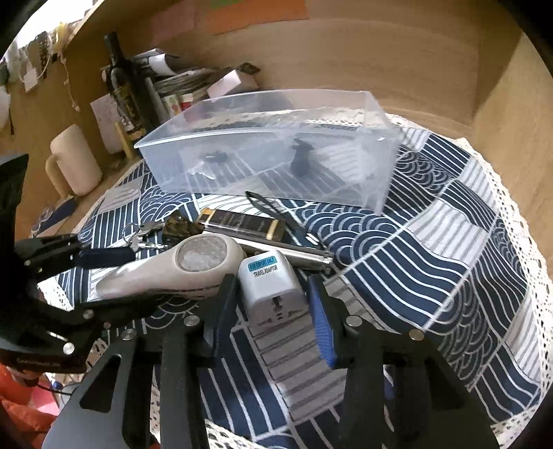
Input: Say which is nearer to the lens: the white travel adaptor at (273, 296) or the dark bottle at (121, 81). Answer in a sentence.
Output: In this photo, of the white travel adaptor at (273, 296) and the dark bottle at (121, 81), the one closer to the camera is the white travel adaptor.
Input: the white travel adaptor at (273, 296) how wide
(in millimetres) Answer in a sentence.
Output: The white travel adaptor at (273, 296) is approximately 31mm in width.
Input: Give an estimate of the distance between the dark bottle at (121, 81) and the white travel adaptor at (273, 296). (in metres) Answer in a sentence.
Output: The estimated distance from the white travel adaptor at (273, 296) to the dark bottle at (121, 81) is 0.415m.
